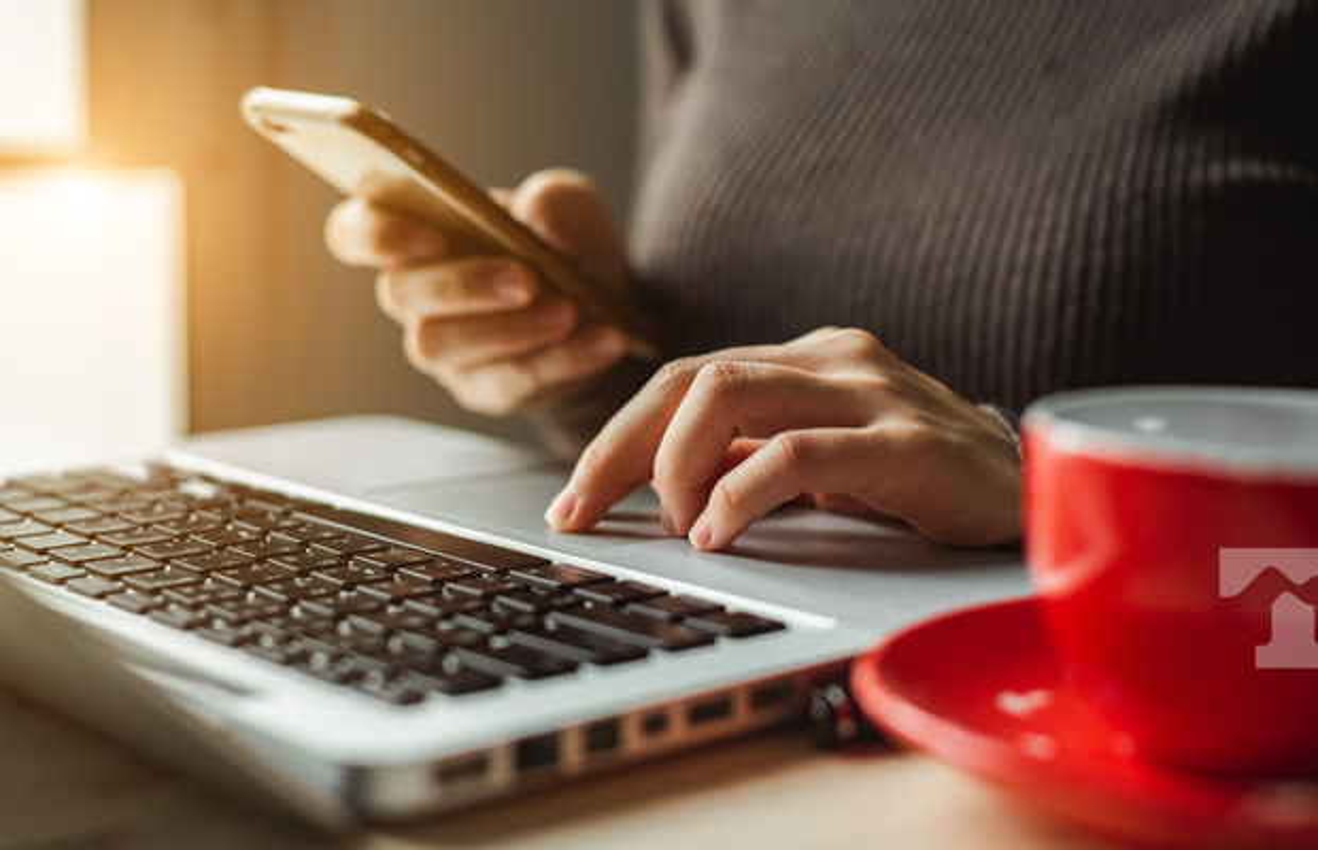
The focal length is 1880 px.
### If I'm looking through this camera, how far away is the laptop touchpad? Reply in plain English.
About 0.575 m.

